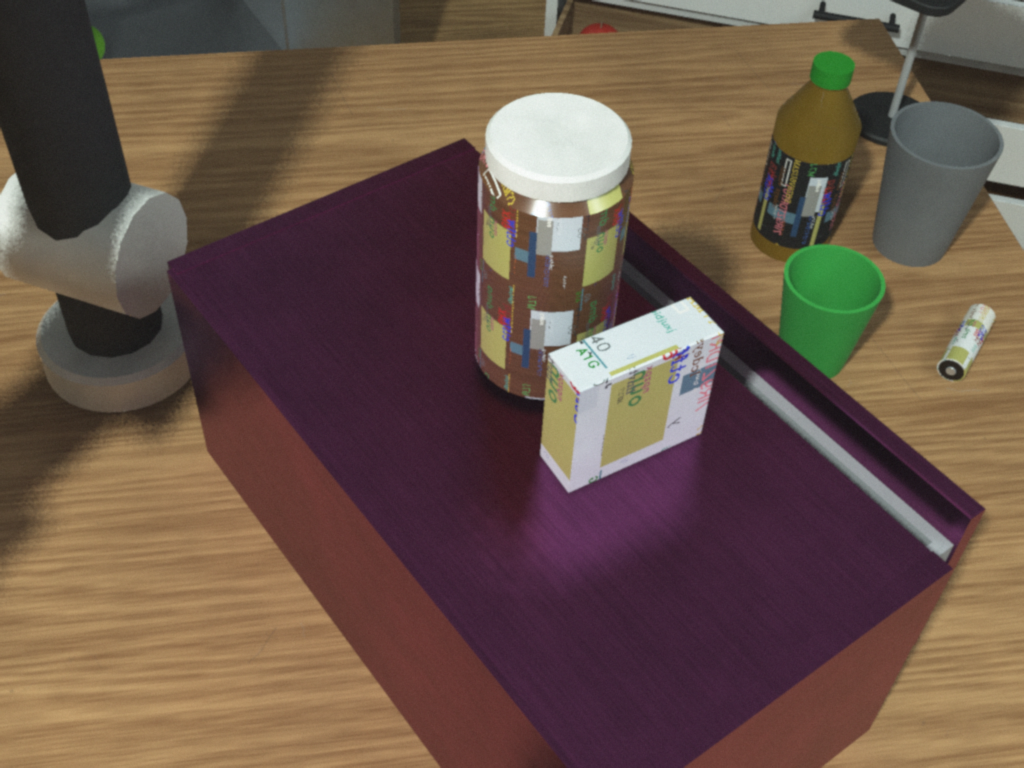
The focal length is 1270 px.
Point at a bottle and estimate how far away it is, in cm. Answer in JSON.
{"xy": [808, 161], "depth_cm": 94.2}
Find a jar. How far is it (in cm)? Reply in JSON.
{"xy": [548, 233], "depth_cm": 59.0}
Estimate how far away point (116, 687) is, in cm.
74.4
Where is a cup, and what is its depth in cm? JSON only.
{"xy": [928, 188], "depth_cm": 94.9}
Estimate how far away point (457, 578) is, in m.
0.605
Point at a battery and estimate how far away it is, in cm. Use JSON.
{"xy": [966, 342], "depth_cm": 93.2}
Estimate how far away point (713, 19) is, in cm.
176.6
